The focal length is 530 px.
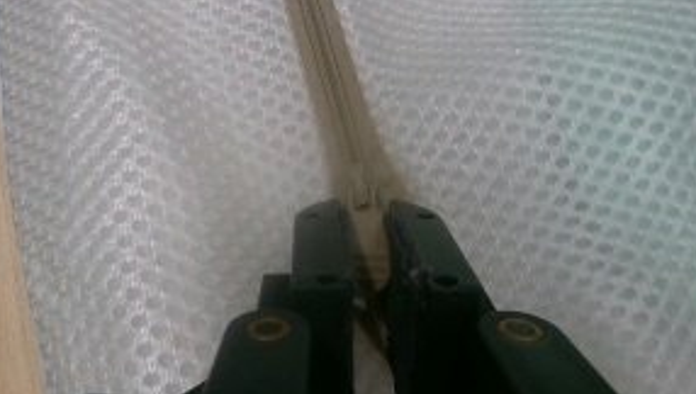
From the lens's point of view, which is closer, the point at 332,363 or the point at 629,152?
the point at 332,363

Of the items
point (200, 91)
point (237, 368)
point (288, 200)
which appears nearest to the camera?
point (237, 368)

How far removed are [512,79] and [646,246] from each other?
4.8cm

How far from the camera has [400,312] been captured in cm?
8.4

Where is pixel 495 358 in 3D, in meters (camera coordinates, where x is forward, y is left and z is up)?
(0.066, -0.018, -0.020)

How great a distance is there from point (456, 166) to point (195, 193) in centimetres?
6.1

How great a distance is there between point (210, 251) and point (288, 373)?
0.061 metres

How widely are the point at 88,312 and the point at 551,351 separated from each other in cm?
9.2

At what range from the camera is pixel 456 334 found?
2.95 inches

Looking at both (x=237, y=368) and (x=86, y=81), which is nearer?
(x=237, y=368)

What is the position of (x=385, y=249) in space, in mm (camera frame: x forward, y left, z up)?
(96, -7, -10)

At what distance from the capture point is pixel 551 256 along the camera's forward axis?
12.1 centimetres

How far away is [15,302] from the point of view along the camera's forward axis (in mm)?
124

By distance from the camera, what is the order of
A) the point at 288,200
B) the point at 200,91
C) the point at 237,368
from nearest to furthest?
the point at 237,368
the point at 288,200
the point at 200,91

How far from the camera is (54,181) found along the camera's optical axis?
0.385ft

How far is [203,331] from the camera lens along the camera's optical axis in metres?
0.111

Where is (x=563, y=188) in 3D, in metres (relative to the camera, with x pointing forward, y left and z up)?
(0.123, -0.048, 0.002)

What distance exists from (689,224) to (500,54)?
5.7 cm

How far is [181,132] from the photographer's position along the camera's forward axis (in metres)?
0.123

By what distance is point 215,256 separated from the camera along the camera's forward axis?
117mm

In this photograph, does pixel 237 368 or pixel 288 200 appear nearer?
pixel 237 368

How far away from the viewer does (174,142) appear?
0.122 metres
